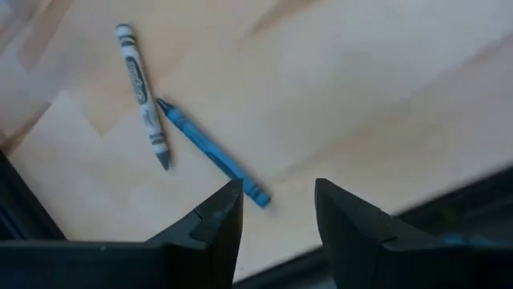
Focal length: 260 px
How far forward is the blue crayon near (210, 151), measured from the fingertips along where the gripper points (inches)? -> around 2.0 in
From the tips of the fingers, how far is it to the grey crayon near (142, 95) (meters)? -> around 0.108 m
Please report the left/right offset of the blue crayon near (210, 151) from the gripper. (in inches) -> left by 1.5 in
